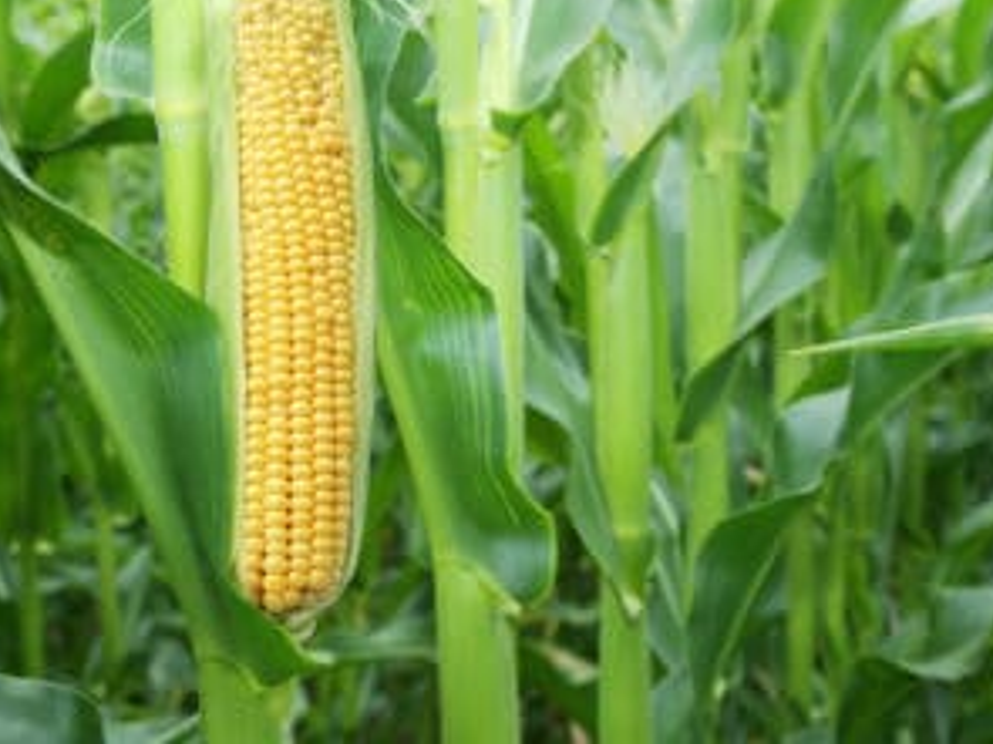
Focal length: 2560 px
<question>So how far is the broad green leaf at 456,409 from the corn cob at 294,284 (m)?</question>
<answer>I'd say 0.10 m.</answer>
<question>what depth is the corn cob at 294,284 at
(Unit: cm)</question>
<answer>I'd say 73 cm.</answer>
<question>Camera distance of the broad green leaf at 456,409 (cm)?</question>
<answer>Estimated at 82 cm.</answer>
